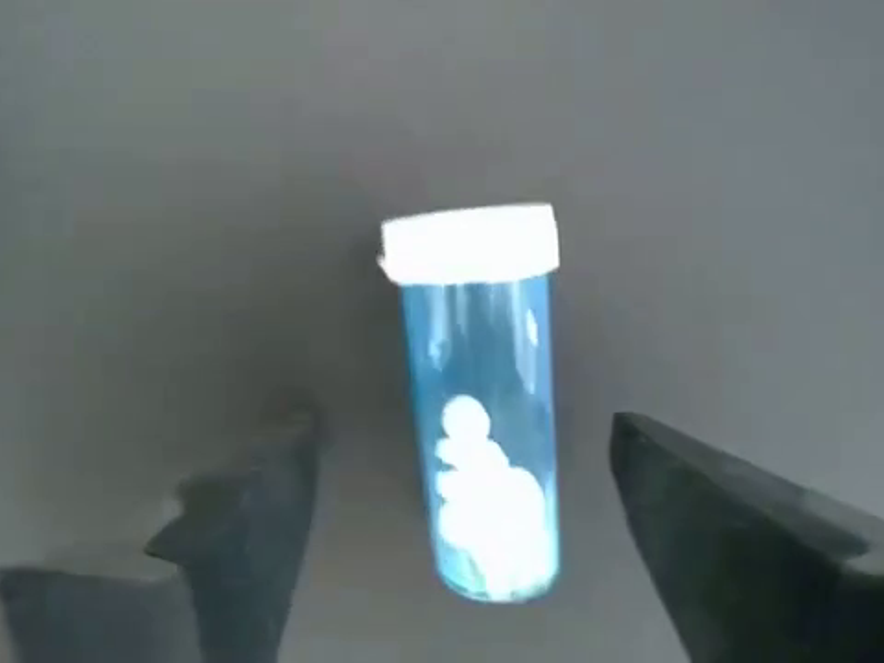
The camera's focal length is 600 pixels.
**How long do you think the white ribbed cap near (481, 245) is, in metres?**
Approximately 0.027m.

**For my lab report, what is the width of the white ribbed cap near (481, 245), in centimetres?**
Approximately 1.1cm.

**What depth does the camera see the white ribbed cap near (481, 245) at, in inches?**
Approximately 3.4in.

